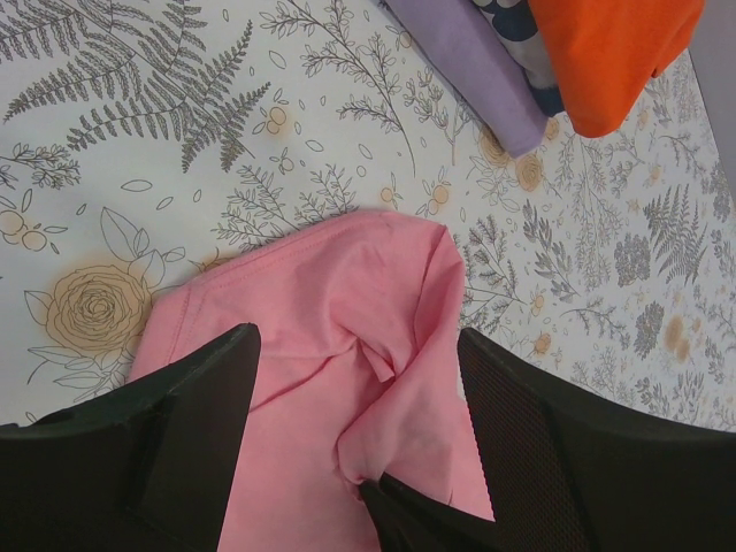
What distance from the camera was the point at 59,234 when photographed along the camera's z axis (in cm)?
18.7

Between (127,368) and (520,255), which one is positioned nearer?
(127,368)

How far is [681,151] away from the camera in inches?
17.62

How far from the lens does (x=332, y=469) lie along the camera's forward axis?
273 millimetres

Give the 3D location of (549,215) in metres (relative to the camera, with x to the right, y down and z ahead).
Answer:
(0.150, -0.051, 0.354)

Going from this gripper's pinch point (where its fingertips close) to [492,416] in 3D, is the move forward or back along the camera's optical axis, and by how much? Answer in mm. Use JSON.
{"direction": "back", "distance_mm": 40}

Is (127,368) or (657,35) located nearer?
(127,368)

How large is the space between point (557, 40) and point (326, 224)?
0.152m

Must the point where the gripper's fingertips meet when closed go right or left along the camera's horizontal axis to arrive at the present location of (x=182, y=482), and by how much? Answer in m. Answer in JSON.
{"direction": "left", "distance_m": 0.034}

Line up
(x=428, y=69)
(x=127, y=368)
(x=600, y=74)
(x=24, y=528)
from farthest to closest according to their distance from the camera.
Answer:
(x=428, y=69) → (x=600, y=74) → (x=127, y=368) → (x=24, y=528)

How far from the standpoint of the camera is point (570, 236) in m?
0.373

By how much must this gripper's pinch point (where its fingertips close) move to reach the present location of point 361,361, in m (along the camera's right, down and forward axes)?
(0.003, 0.030, 0.118)

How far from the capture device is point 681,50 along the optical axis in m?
0.291

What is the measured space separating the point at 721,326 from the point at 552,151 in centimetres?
42.4

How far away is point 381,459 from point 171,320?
0.150 metres

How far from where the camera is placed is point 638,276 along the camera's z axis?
443 millimetres

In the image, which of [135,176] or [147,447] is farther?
[135,176]

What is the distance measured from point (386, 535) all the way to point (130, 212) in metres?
0.229

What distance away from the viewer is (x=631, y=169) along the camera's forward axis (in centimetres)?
40.6

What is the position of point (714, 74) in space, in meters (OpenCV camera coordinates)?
(0.358, -0.208, 0.449)

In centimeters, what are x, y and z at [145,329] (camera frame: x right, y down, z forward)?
(-9.9, 2.3, 20.9)

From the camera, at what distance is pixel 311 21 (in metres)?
0.229

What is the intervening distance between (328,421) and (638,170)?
0.363 m

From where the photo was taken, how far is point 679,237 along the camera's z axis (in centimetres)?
47.5

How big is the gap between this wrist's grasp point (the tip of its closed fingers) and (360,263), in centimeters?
10.1

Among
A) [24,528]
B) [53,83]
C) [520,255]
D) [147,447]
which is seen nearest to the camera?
[24,528]

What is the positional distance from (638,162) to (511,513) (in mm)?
416
